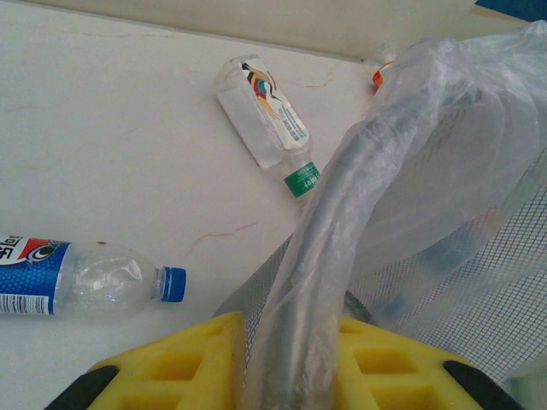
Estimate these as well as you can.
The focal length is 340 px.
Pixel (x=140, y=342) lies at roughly 297 millimetres from the camera.
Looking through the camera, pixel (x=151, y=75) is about 408 millimetres away.
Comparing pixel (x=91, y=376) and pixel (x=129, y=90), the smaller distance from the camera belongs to pixel (x=91, y=376).
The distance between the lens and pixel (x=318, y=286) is 72 millimetres.
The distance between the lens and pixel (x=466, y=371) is 60 millimetres.
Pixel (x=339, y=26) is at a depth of 539 millimetres.
